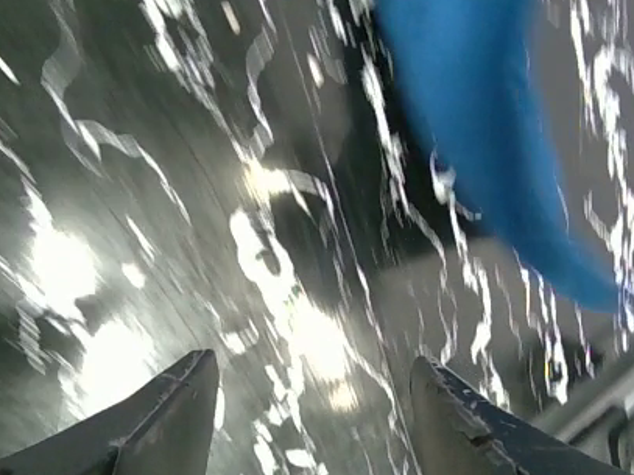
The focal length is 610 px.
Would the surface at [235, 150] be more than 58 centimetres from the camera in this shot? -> no
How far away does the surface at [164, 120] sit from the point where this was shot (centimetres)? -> ~26.8 centimetres
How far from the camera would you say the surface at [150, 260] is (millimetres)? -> ~263 millimetres
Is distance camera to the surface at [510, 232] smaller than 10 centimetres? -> no
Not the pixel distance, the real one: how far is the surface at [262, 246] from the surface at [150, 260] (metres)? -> ~0.055 metres
